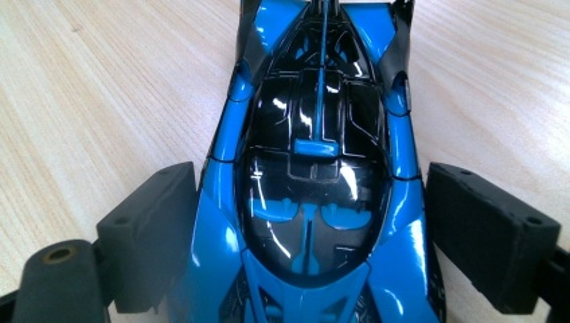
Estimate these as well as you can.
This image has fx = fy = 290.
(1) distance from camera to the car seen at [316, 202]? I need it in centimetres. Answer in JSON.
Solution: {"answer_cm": 7.8}
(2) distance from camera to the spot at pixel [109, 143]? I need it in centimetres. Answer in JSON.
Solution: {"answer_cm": 11.8}
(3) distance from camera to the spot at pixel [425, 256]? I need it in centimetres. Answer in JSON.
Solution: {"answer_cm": 7.1}
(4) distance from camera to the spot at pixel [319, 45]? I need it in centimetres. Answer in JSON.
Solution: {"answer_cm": 9.9}
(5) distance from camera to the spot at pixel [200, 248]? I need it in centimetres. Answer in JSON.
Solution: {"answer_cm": 6.8}
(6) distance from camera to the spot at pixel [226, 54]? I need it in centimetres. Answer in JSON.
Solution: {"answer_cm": 14.3}
